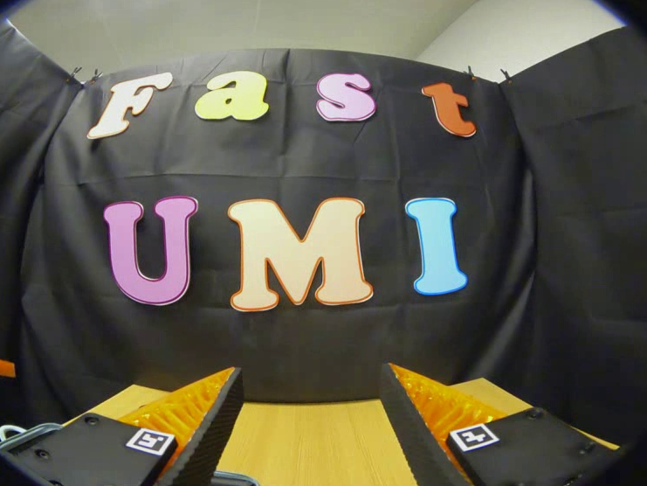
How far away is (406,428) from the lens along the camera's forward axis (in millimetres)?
97

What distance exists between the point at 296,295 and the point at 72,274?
0.70m

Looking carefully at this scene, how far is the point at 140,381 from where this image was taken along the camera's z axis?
612 mm

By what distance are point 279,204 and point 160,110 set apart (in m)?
0.56

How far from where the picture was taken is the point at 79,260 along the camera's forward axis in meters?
0.60

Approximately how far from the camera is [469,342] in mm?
787

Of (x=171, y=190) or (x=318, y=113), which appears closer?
(x=171, y=190)

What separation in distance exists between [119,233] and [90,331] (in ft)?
1.21

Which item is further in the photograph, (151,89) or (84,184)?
(151,89)

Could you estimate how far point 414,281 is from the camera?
77.1 centimetres

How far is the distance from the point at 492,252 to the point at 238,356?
2.822ft

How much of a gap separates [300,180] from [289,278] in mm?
304

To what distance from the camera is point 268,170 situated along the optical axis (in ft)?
2.44

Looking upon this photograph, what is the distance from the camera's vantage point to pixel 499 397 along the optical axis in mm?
590

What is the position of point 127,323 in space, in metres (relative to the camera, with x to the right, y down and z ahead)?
(-0.552, 0.259, 0.620)

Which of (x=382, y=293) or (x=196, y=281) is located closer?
(x=196, y=281)

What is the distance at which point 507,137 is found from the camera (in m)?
0.89

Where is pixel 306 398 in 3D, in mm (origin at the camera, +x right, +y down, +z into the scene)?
(-46, 508, 695)

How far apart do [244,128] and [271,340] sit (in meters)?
0.69

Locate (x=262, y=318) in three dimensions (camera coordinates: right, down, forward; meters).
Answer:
(-0.158, 0.223, 0.692)

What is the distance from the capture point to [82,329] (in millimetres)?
581
